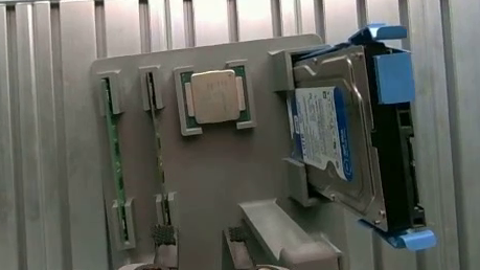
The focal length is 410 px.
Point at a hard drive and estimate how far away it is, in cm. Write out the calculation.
Position in the image: (349, 100)
Edge pixels: (346, 43), (361, 218)
Size in pixels = √((361 - 346)² + (218 - 43)²) = 176 px
Physical size ≈ 10.3 cm
Depth = focal length · physical size / size in pixels = 410 · 10.3 / 176 = 24.0 cm
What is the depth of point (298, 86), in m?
0.32
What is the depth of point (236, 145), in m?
0.36
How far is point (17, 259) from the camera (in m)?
0.36
